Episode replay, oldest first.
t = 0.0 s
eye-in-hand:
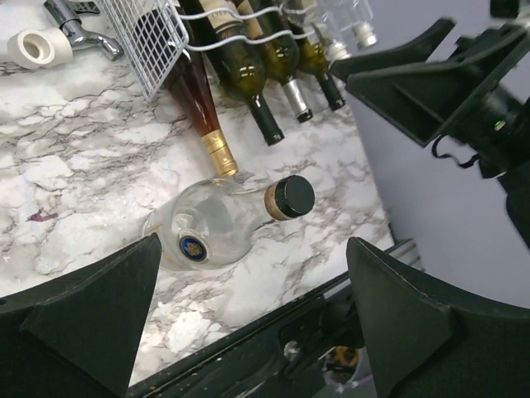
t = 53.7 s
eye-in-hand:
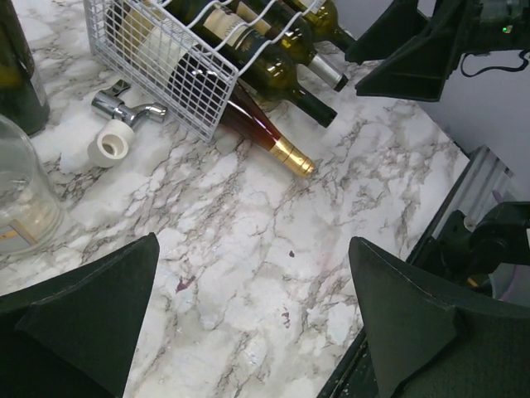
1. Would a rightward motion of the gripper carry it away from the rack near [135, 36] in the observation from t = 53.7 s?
yes
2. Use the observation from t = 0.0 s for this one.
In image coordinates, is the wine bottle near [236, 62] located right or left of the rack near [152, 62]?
right
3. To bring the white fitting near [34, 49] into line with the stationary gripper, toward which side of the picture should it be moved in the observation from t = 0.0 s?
right
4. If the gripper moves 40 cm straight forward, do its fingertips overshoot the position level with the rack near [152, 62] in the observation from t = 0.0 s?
yes
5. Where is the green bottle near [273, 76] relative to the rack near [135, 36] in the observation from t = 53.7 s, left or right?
right
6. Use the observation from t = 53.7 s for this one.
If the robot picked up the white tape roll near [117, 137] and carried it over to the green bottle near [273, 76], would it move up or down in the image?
up
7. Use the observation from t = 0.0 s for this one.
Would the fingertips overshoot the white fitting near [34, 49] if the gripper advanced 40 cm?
yes
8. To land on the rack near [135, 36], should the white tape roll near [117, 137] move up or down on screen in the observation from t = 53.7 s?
up
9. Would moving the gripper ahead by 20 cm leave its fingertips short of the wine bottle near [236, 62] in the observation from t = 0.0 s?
yes
